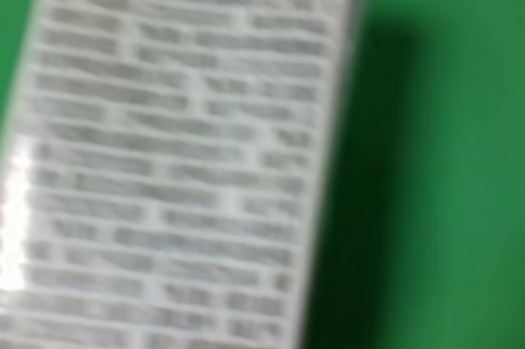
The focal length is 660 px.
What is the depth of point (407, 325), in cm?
13.6
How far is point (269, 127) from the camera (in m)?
0.08
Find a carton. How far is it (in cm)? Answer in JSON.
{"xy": [176, 181], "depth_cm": 8.0}
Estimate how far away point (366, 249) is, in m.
0.14
